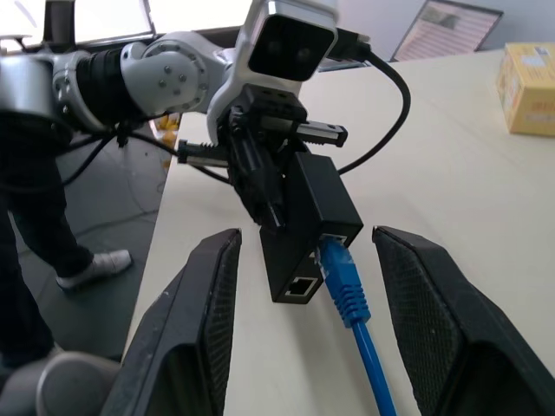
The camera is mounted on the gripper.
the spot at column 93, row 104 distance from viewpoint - 10 in
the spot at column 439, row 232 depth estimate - 11 in
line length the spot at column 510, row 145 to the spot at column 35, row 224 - 42 in
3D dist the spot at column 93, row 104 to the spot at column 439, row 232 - 12 in
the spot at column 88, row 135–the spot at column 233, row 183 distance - 7 in
